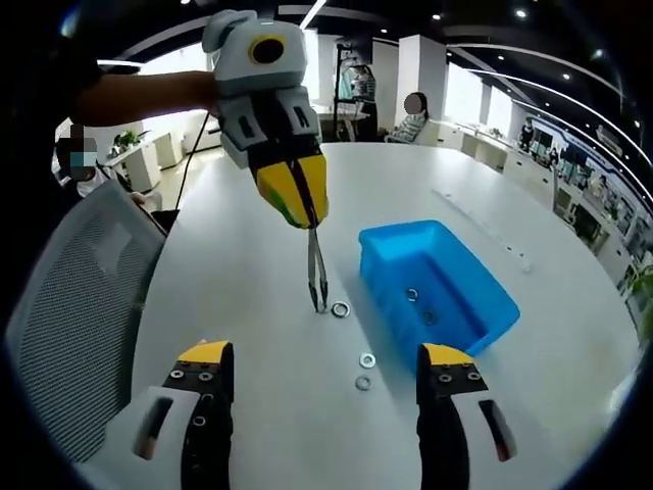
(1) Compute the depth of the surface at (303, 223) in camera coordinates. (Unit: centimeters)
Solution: 13.4
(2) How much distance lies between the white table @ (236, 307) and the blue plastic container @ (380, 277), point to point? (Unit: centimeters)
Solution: 15.6
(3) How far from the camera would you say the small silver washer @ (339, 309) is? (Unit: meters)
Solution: 0.219
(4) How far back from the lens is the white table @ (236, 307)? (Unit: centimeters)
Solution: 21.4
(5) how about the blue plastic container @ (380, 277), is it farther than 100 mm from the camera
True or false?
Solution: True.
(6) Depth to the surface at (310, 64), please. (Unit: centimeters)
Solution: 263.3
